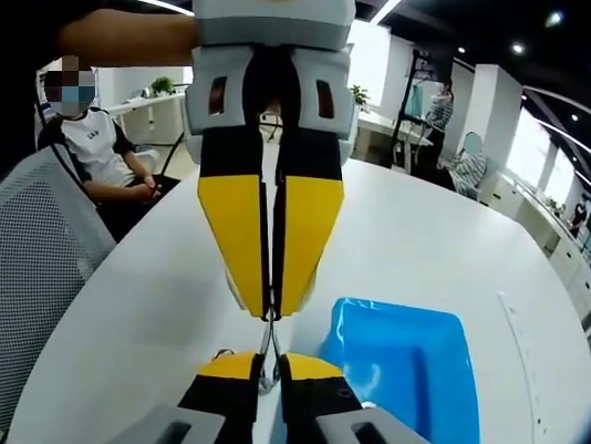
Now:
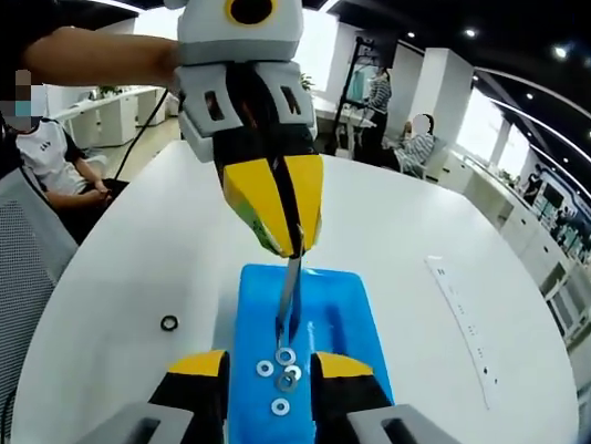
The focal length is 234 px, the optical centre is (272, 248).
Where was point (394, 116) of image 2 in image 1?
[449, 135]
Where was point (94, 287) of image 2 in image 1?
[130, 296]
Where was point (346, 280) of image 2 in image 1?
[443, 322]
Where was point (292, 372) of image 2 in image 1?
hidden
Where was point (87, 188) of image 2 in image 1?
[136, 182]
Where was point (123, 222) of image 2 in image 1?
[173, 221]
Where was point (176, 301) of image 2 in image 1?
[235, 330]
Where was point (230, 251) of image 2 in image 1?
hidden
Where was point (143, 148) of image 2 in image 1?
hidden
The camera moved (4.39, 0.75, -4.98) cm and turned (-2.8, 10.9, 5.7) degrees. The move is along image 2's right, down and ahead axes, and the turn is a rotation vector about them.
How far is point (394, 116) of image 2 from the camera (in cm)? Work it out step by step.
In image 1: (449, 135)
Lens distortion: too large to triangulate
Estimated depth ≈ 331.3 cm
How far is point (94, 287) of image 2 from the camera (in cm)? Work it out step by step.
In image 1: (130, 296)
Lens distortion: too large to triangulate
Estimated depth ≈ 22.2 cm
